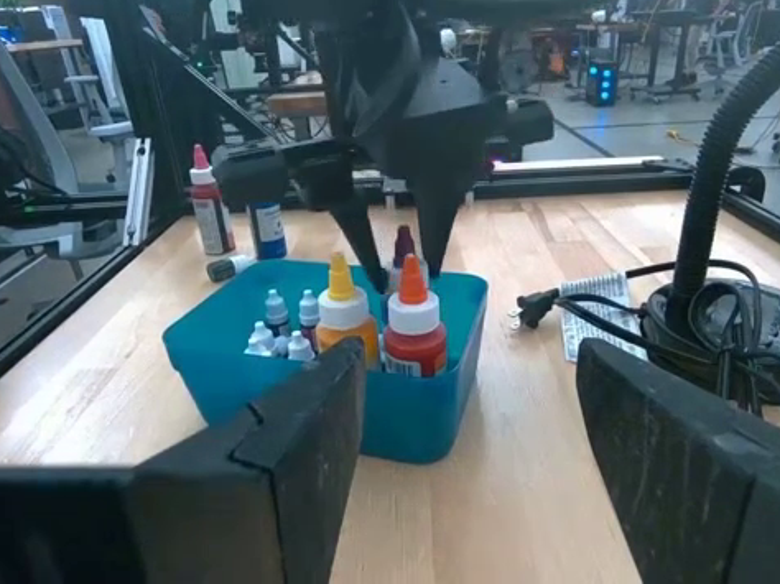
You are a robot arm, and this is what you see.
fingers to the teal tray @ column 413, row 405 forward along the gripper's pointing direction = 6 inches
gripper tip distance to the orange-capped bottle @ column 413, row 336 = 6 inches
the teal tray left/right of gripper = left
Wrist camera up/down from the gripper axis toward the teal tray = down
